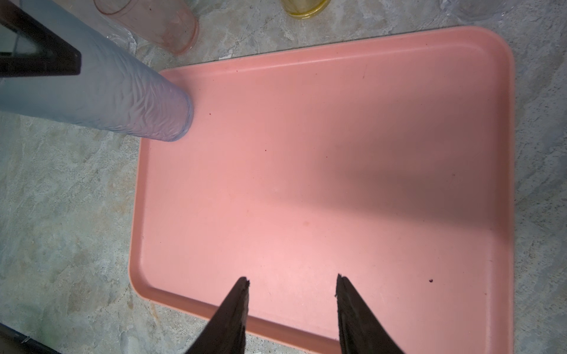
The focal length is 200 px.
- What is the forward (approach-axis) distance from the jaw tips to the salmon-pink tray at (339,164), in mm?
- 114mm
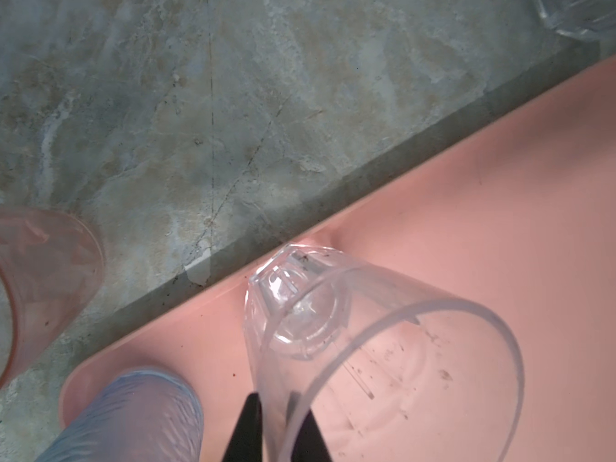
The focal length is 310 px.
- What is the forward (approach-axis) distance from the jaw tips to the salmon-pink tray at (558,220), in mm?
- 98mm
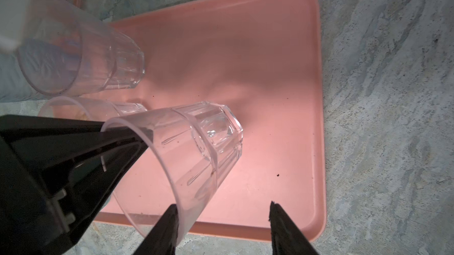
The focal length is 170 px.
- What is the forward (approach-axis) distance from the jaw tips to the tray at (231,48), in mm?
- 152mm
